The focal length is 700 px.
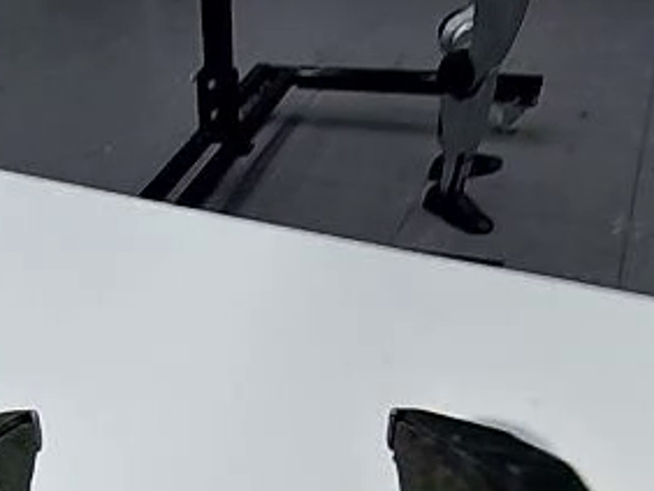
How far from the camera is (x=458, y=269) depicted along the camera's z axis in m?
0.393

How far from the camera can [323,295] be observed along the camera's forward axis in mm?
376

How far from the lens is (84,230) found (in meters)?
0.425

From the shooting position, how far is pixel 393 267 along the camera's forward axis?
1.297ft

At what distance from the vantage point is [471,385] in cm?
32.4

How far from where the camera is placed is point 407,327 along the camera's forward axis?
35.7cm

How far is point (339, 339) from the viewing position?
1.141 feet

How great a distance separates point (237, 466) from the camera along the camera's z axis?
281 millimetres

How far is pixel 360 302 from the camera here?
1.219 ft
